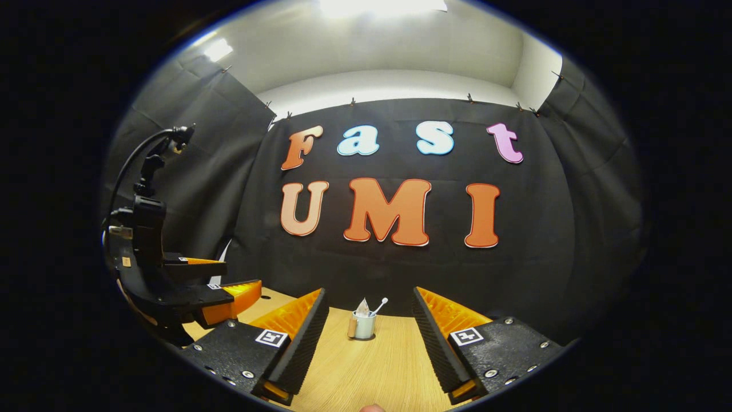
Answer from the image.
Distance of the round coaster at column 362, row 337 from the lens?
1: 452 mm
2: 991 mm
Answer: 1
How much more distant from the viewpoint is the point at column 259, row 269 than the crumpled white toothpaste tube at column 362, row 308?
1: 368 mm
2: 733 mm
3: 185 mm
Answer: 1
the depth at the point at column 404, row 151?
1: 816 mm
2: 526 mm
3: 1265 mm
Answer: 1
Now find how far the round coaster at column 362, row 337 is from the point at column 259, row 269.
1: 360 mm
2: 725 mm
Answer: 2
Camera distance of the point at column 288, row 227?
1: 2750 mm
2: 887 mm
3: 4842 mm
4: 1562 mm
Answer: 2
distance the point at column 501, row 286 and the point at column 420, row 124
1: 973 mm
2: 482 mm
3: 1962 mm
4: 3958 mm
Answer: 1
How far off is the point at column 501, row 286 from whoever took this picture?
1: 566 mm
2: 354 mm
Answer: 1
